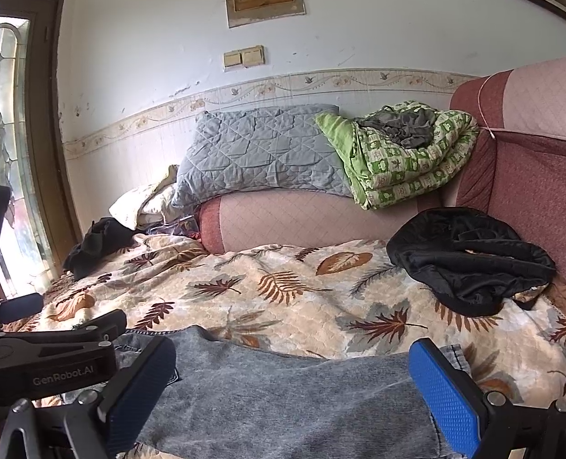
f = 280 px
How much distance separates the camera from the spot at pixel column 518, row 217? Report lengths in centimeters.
58.0 centimeters
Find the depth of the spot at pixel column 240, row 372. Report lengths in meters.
0.350 meters
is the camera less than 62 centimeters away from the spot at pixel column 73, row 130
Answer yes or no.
no
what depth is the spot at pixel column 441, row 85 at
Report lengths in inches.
36.0 inches
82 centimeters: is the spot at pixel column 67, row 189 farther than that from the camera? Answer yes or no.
yes
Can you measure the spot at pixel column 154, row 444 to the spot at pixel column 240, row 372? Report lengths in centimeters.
16.2 centimeters
